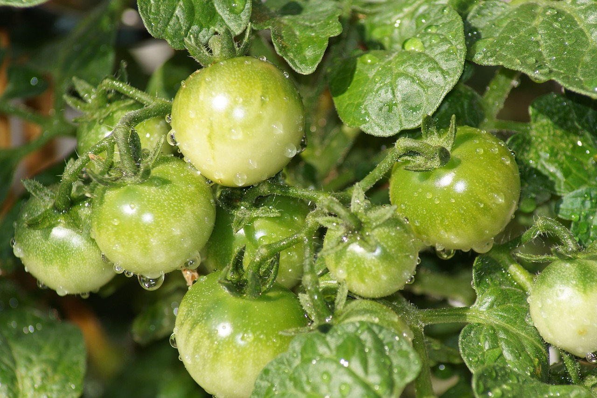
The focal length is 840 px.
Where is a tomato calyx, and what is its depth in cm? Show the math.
Pixel: (218, 46)
Edge pixels: (189, 52), (250, 40)
Span in pixels = √((250 - 189)² + (52 - 40)²) = 62 px
True span ≈ 1.5 cm
Distance = focal length · true span / span in pixels = 840 · 1.5 / 62 = 20.3 cm
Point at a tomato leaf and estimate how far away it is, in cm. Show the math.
Pixel: (341, 364)
Edge pixels: (258, 376), (417, 355)
Span in pixels = √((417 - 258)² + (376 - 355)²) = 160 px
True span ≈ 3.6 cm
Distance = focal length · true span / span in pixels = 840 · 3.6 / 160 = 18.9 cm
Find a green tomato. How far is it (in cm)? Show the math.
Pixel: (238, 121)
Edge pixels: (172, 121), (304, 120)
Span in pixels = √((304 - 172)² + (121 - 120)²) = 132 px
True span ≈ 3.1 cm
Distance = focal length · true span / span in pixels = 840 · 3.1 / 132 = 19.7 cm
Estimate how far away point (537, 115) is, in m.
0.25
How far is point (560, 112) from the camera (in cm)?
24.8
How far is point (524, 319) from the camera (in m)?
0.22
